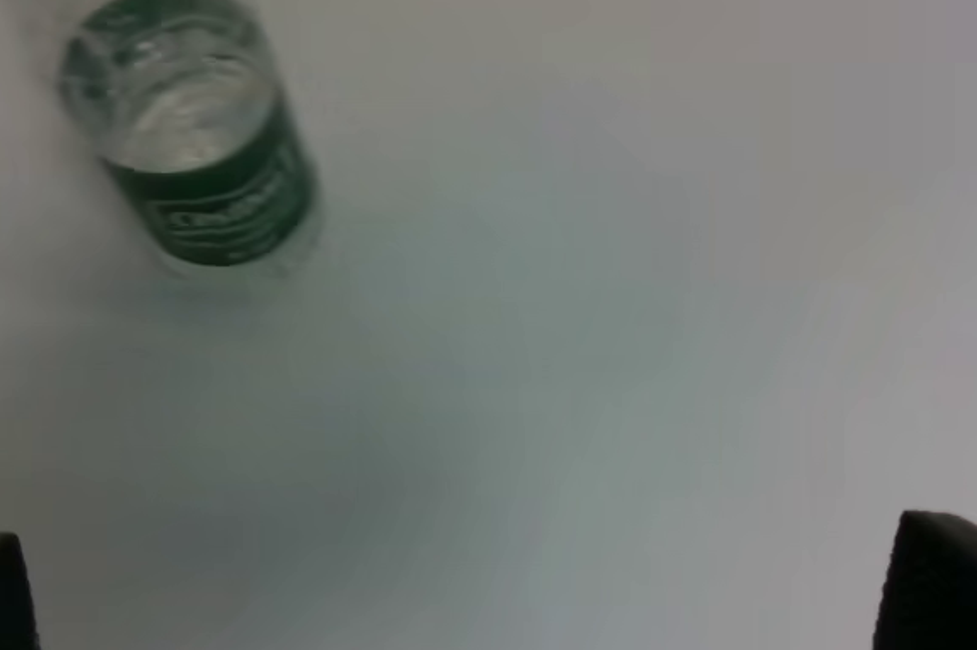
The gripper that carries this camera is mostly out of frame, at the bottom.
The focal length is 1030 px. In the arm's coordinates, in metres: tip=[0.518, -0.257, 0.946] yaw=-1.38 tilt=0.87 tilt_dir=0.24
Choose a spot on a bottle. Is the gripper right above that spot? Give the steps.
Bottle: at (189, 141)
Going straight down, the gripper lands: below the image
Gap right in the image ≈ -0.066 m
Gap up in the image ≈ 0.144 m
Image right, in the arm's axes = (cos(yaw), sin(yaw)) = (cos(-1.38), sin(-1.38)) = (0.190, -0.982)
Image up, in the arm's axes = (-sin(yaw), cos(yaw)) = (0.982, 0.190)
Move = gap right × image right + gap up × image up = -0.066 × (0.190, -0.982) + 0.144 × (0.982, 0.190) = (0.129, 0.092) m
Target = tip + move = (0.518, -0.257) + (0.129, 0.092) = (0.647, -0.165) m
Length of the move = √(0.129² + 0.092²) = 0.158 m
Lined up (within 0.02 m)? 0.158 ≥ 0.02, so no
